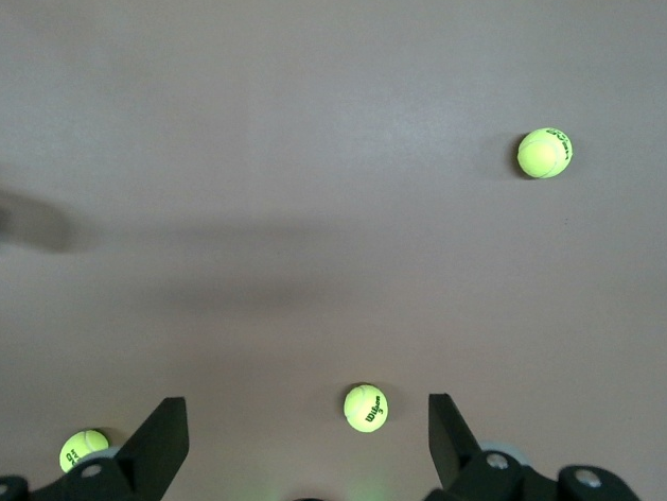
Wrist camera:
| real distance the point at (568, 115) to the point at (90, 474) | 651 millimeters |
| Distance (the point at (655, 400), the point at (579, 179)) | 386 millimeters |
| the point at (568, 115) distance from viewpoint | 564 millimeters |
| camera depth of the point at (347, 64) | 559 millimeters |
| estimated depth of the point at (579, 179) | 582 millimeters |
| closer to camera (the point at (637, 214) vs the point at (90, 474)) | the point at (90, 474) |
